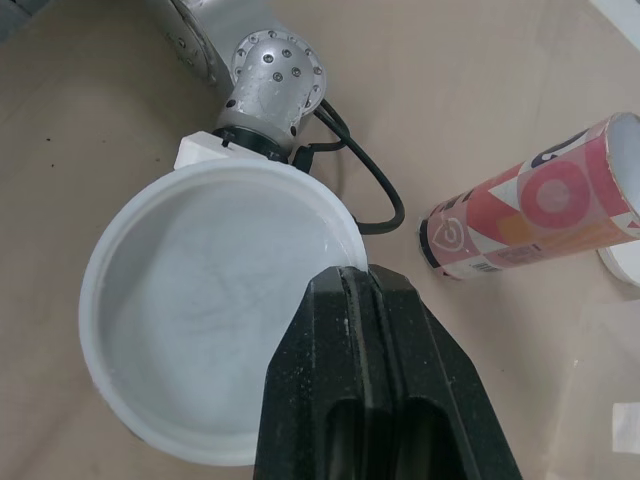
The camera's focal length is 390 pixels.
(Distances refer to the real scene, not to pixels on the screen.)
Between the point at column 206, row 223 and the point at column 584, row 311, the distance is 40.8 cm.
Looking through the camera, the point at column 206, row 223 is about 10.2 cm away.
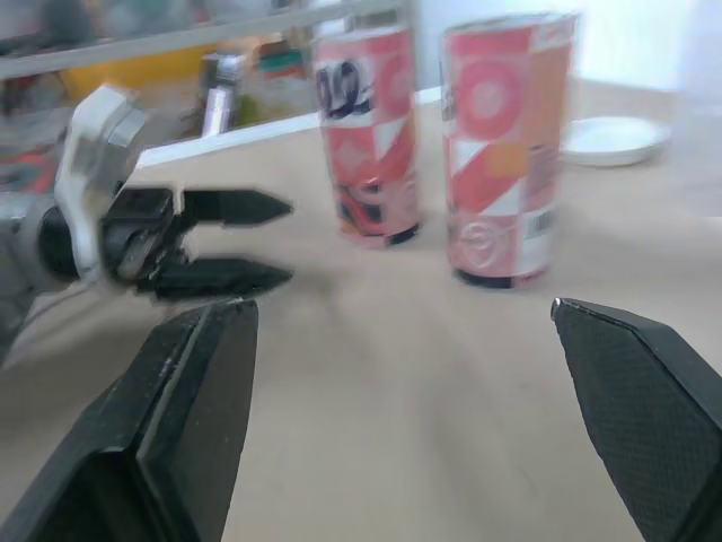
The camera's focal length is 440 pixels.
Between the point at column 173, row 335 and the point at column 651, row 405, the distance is 7.7 cm.
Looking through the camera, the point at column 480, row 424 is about 20.1 cm away.
